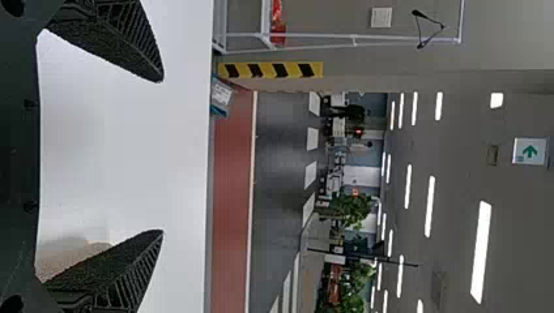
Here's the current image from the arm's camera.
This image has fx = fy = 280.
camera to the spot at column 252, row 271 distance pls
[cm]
It's about 352 centimetres away.

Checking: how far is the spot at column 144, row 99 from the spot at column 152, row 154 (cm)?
Looks like 7 centimetres.

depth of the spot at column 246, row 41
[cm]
It's roughly 205 centimetres from the lens.

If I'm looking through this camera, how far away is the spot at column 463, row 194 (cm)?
422 centimetres from the camera.

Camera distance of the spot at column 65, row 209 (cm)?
Estimated at 25 centimetres.

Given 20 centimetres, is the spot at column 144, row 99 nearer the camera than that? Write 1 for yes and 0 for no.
0

